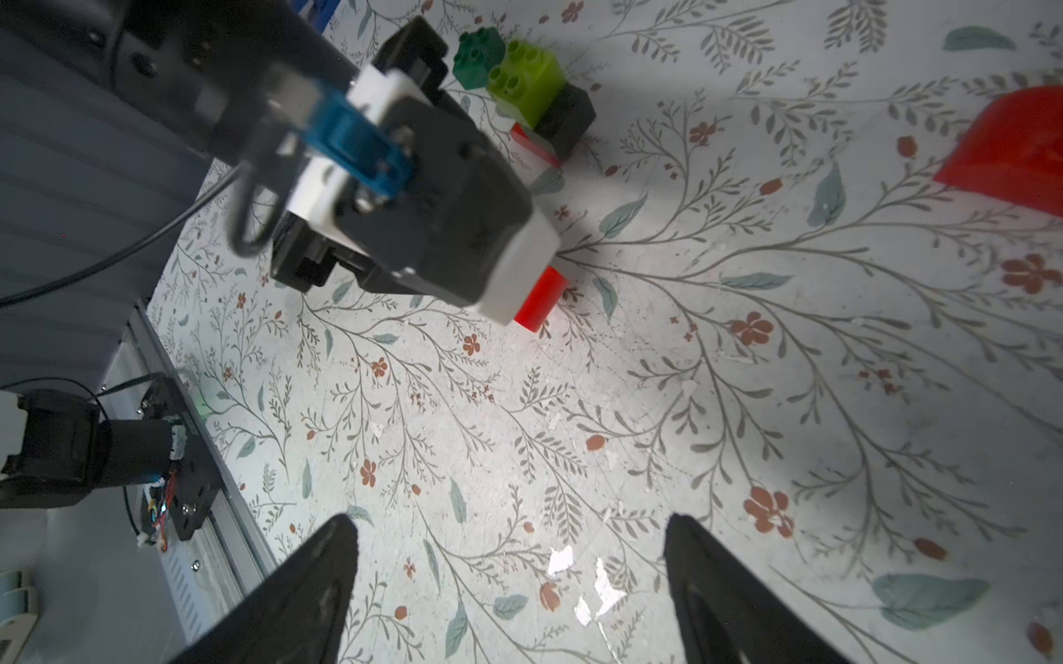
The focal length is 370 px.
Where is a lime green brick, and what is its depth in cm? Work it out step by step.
Location: (526, 81)
Endpoints: (500, 64), (552, 100)
Apparent size = √((552 − 500)² + (100 − 64)²) = 63 px
Physical size ≈ 3.6 cm
Distance from the camera = focal length × physical size / apparent size = 370 × 3.6 / 63 = 21.1 cm
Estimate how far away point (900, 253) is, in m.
0.16
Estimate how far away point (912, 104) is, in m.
0.17
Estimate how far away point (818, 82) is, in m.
0.19
